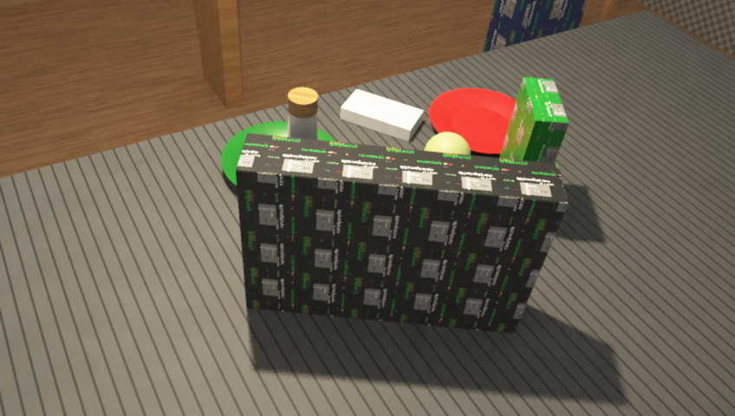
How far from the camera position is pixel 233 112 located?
2.52 m

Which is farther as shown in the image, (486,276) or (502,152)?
(502,152)

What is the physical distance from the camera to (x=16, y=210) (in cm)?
80.6

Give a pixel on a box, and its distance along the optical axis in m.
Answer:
(393, 231), 0.627 m

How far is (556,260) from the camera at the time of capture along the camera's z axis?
82.2 centimetres

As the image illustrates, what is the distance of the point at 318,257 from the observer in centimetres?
66.0

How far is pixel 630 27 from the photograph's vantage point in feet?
4.31

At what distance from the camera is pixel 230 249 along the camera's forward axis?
0.79 metres

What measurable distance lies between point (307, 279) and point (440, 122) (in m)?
0.42

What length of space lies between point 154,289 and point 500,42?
190.3cm

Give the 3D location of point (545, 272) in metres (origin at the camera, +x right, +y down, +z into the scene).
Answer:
(0.225, 0.082, 0.805)

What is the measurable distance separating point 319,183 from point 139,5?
9.402 feet

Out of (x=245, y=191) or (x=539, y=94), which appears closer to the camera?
(x=245, y=191)

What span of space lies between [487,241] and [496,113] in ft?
1.52

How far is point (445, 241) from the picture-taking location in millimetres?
632

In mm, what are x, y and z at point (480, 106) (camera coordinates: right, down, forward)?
(187, -168, 1052)

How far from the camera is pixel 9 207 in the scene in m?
0.81

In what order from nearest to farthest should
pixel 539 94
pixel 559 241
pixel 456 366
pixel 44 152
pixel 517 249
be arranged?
pixel 517 249, pixel 456 366, pixel 539 94, pixel 559 241, pixel 44 152
